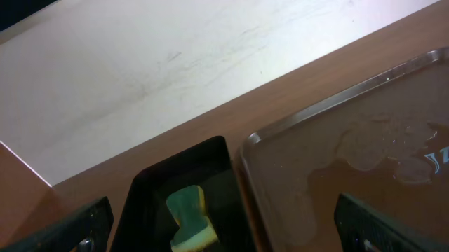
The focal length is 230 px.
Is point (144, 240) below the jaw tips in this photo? Yes.
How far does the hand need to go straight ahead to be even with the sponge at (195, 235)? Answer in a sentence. The sponge at (195, 235) lies ahead of the gripper tips, along the gripper axis, by 11.5cm.
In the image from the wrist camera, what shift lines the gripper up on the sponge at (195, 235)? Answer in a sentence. To point right at the sponge at (195, 235), I need to shift 3.5cm left and 16.4cm down.
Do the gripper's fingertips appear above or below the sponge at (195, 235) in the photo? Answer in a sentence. In the photo, the gripper's fingertips are above the sponge at (195, 235).
